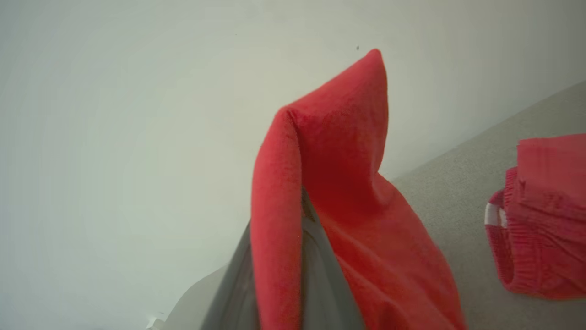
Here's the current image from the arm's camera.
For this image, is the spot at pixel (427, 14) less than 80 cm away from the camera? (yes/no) Yes.
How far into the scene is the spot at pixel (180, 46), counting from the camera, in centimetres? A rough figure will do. 43 cm.
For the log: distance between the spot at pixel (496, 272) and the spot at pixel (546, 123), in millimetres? 218 mm.
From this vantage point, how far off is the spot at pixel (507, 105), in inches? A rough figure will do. 15 in.
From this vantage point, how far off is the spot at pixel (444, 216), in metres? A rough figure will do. 0.25 m.
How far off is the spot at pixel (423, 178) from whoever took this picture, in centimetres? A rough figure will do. 33 cm.
